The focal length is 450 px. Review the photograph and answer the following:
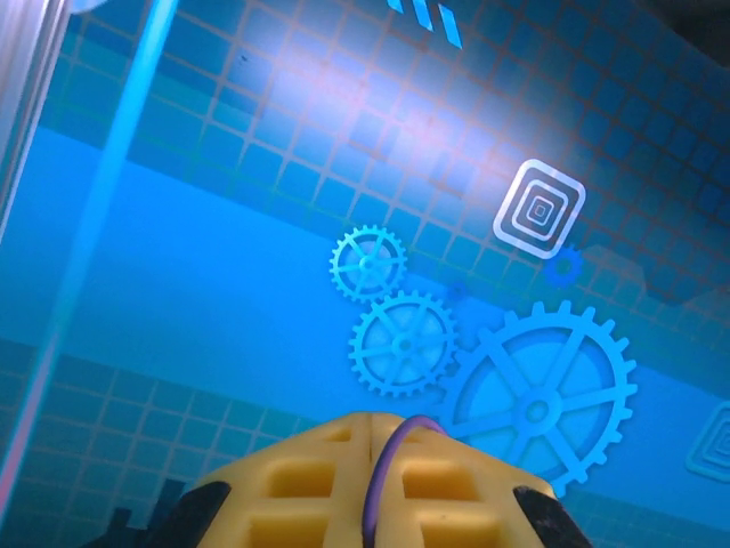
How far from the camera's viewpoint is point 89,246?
15.29 inches

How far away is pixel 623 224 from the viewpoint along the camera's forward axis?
0.507 m

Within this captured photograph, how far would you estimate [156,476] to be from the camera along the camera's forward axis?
45.9 cm

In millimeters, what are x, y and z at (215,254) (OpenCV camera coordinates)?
(-140, -18, 416)

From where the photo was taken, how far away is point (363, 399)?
49.2 cm

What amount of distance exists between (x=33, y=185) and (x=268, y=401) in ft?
0.950

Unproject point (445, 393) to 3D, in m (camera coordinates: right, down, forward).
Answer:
(0.093, 0.139, 0.515)

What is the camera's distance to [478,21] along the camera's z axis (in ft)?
1.356

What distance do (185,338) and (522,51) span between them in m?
0.431

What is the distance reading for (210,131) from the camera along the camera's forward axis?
0.388 metres

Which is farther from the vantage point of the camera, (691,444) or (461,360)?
(691,444)

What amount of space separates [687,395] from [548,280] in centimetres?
29.2

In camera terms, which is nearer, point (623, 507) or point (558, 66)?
point (558, 66)

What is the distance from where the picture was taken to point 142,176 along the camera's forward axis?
384mm

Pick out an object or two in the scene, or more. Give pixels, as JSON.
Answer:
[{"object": "thin purple cable", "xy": [388, 456]}]

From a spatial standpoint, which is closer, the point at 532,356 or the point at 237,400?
the point at 237,400

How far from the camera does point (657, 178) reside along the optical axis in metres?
0.501

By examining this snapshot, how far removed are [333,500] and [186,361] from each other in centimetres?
41.5
